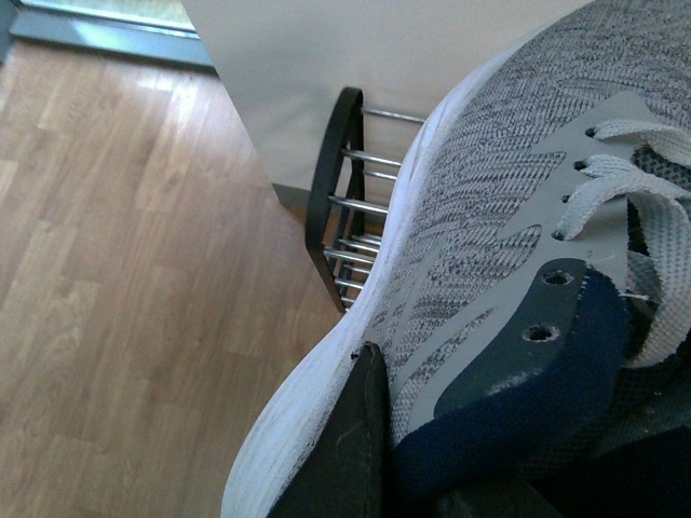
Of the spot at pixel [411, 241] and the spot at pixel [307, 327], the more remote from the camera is the spot at pixel [307, 327].
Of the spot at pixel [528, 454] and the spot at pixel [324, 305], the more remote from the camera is the spot at pixel [324, 305].
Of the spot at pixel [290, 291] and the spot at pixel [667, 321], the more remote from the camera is the spot at pixel [290, 291].
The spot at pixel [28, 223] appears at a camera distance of 94.7 cm.
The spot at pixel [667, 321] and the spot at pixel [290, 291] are 83.0 cm apart.
